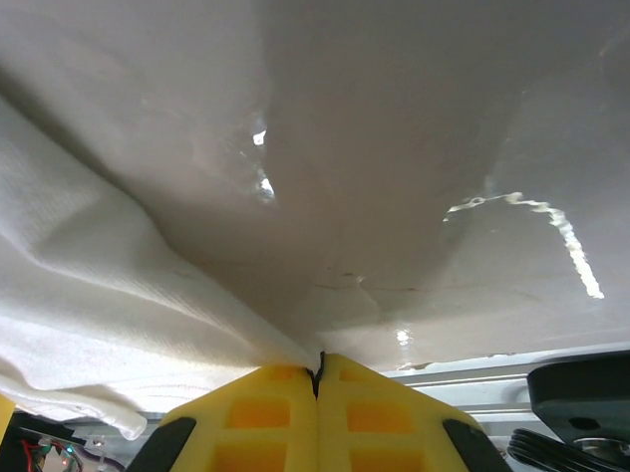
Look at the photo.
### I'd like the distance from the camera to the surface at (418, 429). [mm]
61 millimetres

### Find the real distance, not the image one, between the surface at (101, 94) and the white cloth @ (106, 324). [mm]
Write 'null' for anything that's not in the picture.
63 millimetres

